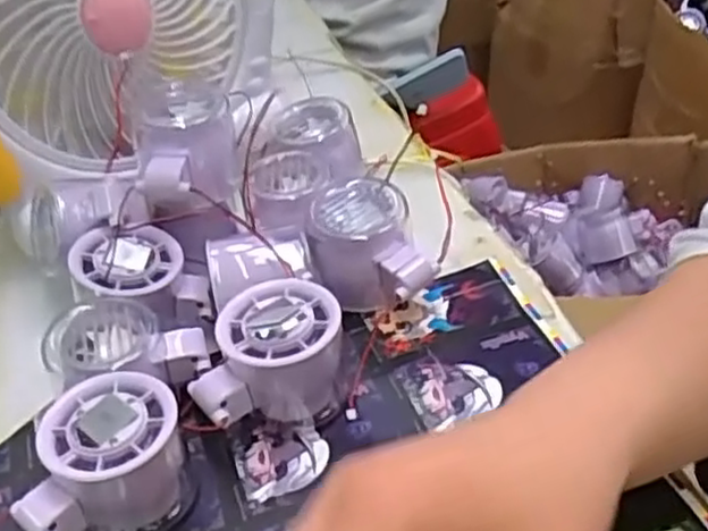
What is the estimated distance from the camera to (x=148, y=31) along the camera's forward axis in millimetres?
506

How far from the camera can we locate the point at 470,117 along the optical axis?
4.164ft

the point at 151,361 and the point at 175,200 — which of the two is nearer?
the point at 151,361

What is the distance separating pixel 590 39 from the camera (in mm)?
1705

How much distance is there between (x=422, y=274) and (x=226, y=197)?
132 mm

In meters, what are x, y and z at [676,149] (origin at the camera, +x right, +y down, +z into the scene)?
(0.445, -0.160, 1.150)

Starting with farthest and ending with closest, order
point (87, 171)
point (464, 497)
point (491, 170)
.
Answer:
point (491, 170)
point (87, 171)
point (464, 497)

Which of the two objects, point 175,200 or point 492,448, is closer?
point 492,448

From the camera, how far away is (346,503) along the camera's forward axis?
22.8 cm

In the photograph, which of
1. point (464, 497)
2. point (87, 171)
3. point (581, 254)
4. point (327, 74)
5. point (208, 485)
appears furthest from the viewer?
point (581, 254)

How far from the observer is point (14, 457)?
0.39m

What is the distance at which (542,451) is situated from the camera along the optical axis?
0.795ft

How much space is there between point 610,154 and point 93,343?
916 mm

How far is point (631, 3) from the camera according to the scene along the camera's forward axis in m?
1.72

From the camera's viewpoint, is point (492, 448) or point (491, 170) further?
point (491, 170)

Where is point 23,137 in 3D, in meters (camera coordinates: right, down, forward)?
(-0.196, -0.075, 0.481)

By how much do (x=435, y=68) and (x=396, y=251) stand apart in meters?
0.76

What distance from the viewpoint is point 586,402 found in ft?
0.89

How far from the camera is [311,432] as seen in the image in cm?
39.7

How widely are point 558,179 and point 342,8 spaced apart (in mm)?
378

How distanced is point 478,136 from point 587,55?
0.57m

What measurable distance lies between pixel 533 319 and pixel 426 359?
66 mm

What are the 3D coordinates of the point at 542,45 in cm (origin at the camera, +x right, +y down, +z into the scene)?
(38.1, -44.3, 168.5)
